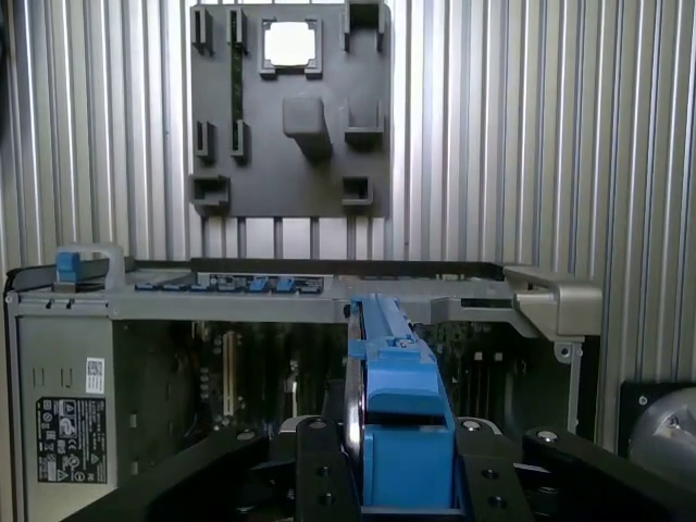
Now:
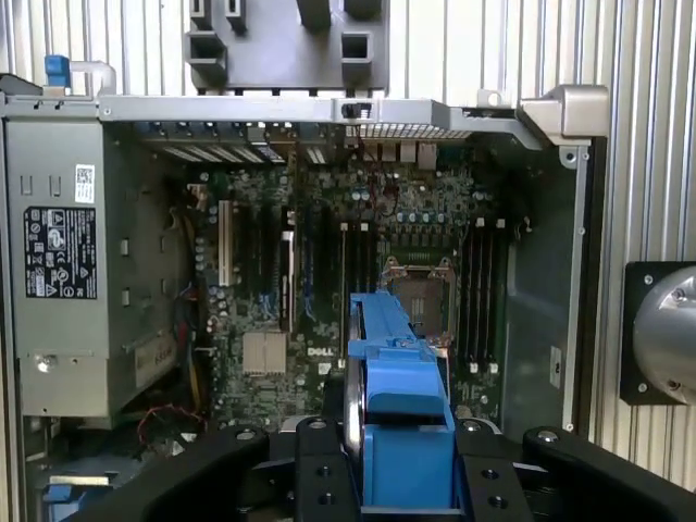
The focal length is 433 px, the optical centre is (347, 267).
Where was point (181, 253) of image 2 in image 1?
[186, 388]
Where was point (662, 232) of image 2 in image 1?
[657, 352]
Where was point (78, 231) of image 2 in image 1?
[89, 419]
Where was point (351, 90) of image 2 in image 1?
[352, 217]
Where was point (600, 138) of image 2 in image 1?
[593, 336]
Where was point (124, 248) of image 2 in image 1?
[133, 422]
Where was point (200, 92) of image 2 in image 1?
[204, 221]
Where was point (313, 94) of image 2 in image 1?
[315, 223]
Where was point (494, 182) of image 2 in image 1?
hidden
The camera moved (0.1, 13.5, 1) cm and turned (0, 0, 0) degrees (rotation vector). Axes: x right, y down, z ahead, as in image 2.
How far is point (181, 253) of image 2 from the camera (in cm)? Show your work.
Match in image 1: (186, 388)
Lens distortion: small
Without the rotation = (186, 388) rotated by (0, 0, 0) degrees = (186, 388)
Parallax in y = 388 - 253 = 135 px
Pixels from centre = 388 - 267 = 121 px
Depth = (focal length × move down - pixels from centre × move ahead) / parallax = (433 × 13.5 - 121 × 1) / 135 = (5845.5 - 121) / 135 = 5724.5 / 135 = 42.4 cm
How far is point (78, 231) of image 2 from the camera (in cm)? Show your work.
Match in image 1: (89, 419)
Lens distortion: small
Without the rotation = (89, 419) rotated by (0, 0, 0) degrees = (89, 419)
Parallax in y = 419 - 231 = 188 px
Pixels from centre = 419 - 267 = 152 px
Depth = (focal length × move down - pixels from centre × move ahead) / parallax = (433 × 13.5 - 152 × 1) / 188 = (5845.5 - 152) / 188 = 5693.5 / 188 = 30.3 cm
